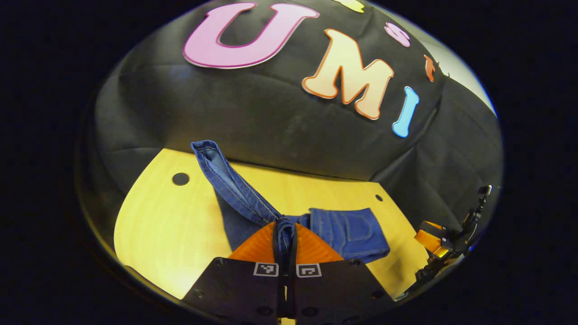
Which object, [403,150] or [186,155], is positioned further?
[403,150]

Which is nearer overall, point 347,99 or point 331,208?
point 347,99

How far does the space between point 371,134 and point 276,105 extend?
39.2 cm

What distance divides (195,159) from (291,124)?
1.173ft

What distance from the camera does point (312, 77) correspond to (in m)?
0.32

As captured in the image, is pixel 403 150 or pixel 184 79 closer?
pixel 184 79

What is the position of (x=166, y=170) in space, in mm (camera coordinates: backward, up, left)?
(-343, -16, 397)

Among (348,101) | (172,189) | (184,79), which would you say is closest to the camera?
(184,79)

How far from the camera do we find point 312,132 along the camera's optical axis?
46.4cm

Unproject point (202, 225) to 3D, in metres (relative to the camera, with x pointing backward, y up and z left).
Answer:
(-0.275, -0.158, 0.212)

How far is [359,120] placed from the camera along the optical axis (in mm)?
454

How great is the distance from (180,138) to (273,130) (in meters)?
0.32

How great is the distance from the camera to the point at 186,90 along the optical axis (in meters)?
0.27

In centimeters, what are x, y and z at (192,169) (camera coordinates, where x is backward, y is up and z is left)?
(-40.0, -1.1, 32.4)

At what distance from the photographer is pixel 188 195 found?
0.33 m

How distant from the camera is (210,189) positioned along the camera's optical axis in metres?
0.38

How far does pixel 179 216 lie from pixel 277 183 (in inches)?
13.62

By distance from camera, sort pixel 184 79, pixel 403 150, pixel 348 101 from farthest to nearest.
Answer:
pixel 403 150 → pixel 348 101 → pixel 184 79

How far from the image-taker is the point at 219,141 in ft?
1.40

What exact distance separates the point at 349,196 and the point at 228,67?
0.68 m

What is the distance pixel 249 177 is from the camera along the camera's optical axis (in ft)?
1.60

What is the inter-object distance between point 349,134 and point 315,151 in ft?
0.49

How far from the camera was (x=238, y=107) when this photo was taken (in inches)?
13.96
